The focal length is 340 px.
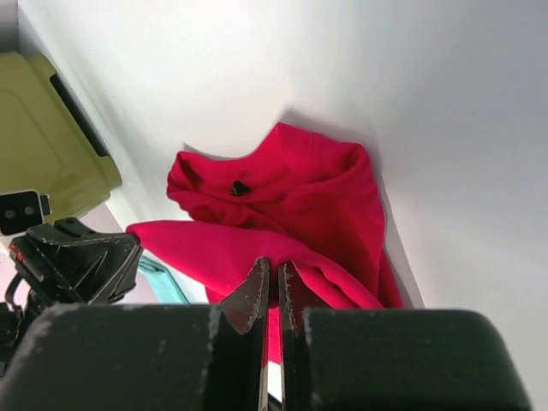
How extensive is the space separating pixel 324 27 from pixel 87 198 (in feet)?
1.55

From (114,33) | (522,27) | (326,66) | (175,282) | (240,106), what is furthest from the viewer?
(175,282)

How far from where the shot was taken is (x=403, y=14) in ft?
0.38

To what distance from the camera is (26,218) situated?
0.34 metres

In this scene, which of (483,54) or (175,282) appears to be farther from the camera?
(175,282)

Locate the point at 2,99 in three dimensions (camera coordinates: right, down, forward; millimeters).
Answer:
(-352, -138, 423)

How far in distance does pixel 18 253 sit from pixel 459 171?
0.37m

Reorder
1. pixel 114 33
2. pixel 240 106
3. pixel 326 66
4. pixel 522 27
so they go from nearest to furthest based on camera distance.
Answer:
1. pixel 522 27
2. pixel 326 66
3. pixel 240 106
4. pixel 114 33

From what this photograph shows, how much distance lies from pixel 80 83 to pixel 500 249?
490 millimetres

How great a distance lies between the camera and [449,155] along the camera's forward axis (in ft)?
0.43

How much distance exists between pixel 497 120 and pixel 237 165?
168 mm

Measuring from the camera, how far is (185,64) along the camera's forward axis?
232mm

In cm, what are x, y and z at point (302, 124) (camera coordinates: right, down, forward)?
(1.3, -4.5, 18.2)

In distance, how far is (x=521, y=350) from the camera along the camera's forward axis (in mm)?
162

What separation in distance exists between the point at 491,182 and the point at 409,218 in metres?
0.04

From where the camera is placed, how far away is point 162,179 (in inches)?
16.31

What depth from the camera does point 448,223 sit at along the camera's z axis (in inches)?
5.96

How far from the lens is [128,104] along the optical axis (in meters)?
0.35

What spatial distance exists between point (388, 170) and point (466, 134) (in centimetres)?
4.0

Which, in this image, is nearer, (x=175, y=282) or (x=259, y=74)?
(x=259, y=74)

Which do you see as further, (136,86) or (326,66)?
(136,86)

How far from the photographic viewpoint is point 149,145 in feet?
1.24

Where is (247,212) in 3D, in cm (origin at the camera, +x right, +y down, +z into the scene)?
(-2.4, 0.4, 26.6)
